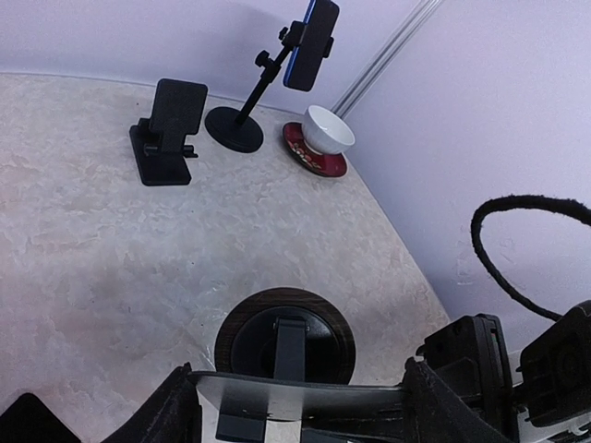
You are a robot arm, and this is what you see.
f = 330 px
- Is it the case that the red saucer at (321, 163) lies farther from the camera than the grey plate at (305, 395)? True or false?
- True.
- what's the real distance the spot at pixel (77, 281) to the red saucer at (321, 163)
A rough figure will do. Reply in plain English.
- approx 20 in
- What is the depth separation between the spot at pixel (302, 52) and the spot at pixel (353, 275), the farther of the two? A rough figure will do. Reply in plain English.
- The gap is 4 in.
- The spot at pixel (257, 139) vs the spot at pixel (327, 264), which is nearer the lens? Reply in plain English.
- The spot at pixel (327, 264) is in front.
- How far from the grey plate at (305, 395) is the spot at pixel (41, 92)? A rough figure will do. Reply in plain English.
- Straight line: 21 in.
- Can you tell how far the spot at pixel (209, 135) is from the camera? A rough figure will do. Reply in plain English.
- It's 20 in away.
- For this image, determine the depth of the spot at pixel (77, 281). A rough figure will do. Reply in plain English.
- The depth is 10 in.
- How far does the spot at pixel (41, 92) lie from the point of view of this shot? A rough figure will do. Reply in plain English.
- Roughly 14 in from the viewpoint.
